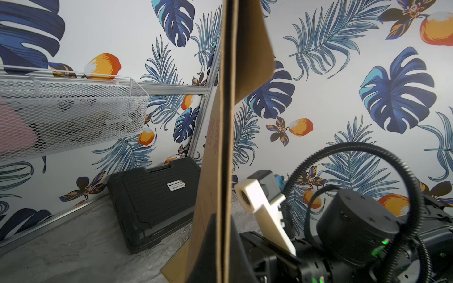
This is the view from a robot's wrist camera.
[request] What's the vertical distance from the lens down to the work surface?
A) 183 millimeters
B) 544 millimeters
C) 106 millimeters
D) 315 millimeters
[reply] B) 544 millimeters
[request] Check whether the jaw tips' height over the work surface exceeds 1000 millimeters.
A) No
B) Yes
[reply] A) No
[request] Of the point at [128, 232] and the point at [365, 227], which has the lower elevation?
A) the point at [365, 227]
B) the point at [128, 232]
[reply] B) the point at [128, 232]
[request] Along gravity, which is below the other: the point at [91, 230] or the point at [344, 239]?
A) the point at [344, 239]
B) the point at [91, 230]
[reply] B) the point at [91, 230]
